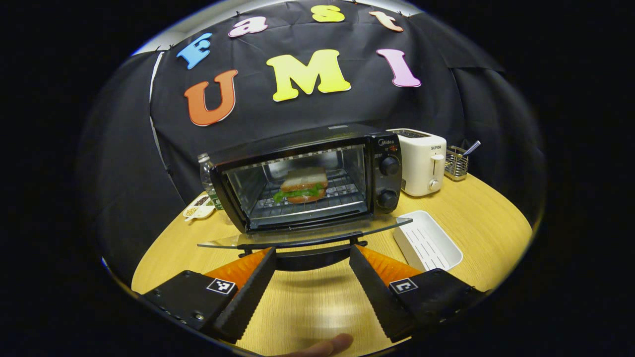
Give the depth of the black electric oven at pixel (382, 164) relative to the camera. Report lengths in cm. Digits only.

24.1

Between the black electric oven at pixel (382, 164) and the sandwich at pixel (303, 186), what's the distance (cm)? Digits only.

16.6

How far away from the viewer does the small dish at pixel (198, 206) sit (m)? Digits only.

0.471

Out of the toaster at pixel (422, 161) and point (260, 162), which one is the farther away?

toaster at pixel (422, 161)

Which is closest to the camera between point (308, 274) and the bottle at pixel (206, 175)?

point (308, 274)

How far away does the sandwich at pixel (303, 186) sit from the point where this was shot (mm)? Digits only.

329

